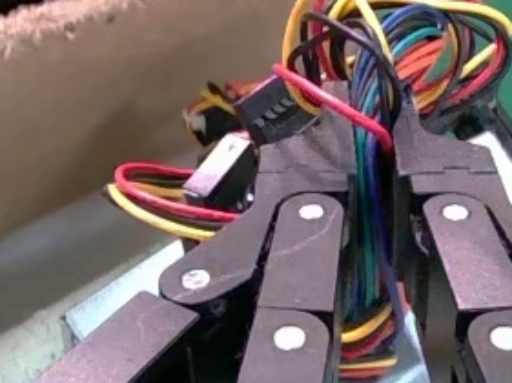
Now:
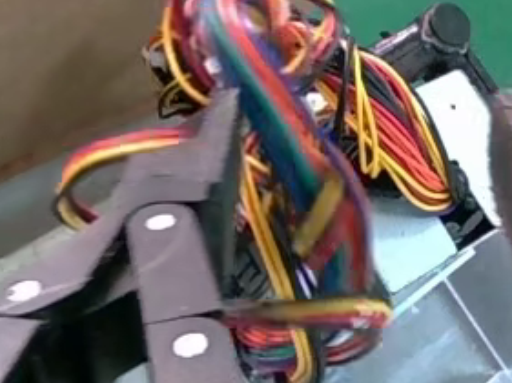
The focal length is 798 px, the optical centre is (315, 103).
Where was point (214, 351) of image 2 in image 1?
on the gripper
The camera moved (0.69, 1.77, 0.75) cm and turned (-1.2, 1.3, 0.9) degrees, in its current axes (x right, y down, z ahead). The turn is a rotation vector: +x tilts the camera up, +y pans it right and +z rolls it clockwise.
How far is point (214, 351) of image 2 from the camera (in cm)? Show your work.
Match in image 1: it moves with the camera, so can't triangulate
Depth ≈ 8.8 cm
